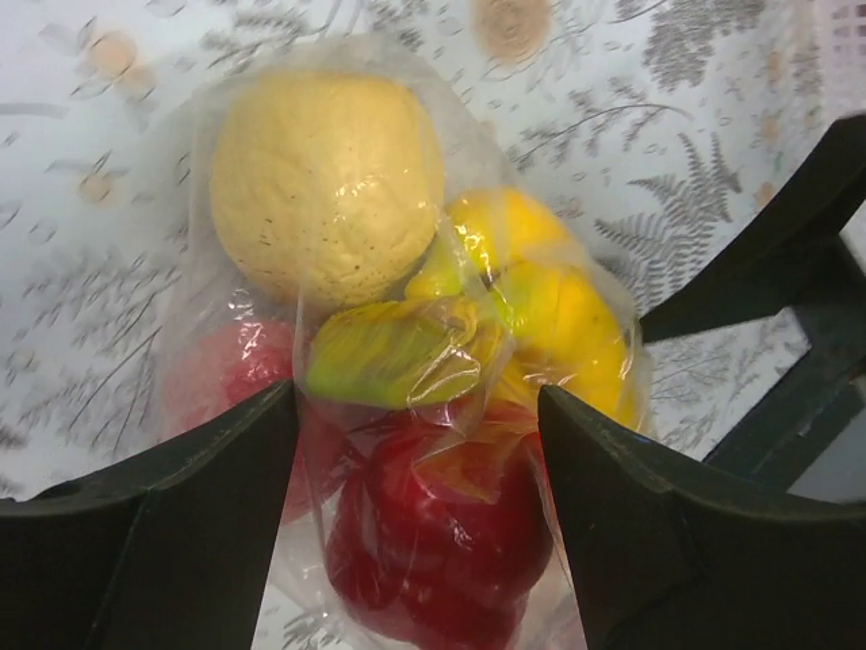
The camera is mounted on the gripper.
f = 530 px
The pale yellow round fruit at <329, 168> won't move. To reach it, does the red pepper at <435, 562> go up or down in the image?
Answer: Up
So if the red pepper at <435, 562> were to go to where the bag at <374, 263> is, what's that move in the camera's left/right, up/down and forward/back? Use centimetres.
Answer: 1.7 centimeters left; 7.1 centimeters up; 3.5 centimeters forward
Is the pale yellow round fruit at <329, 168> too broad to fit between fingers with a 3 centimeters opening? True or false?
Answer: True
